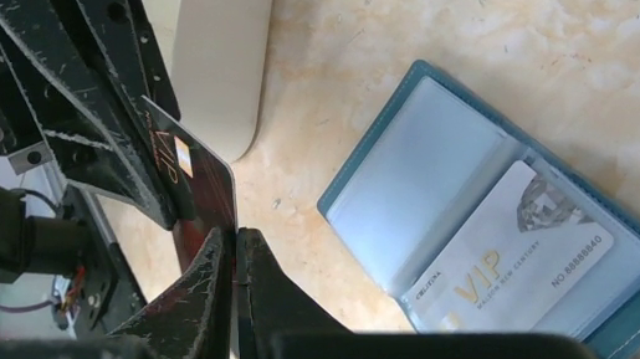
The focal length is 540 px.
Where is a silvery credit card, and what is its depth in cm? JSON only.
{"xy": [526, 246], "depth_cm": 21.7}
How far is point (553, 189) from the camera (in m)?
0.213
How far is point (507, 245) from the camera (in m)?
0.224
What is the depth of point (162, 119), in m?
0.173
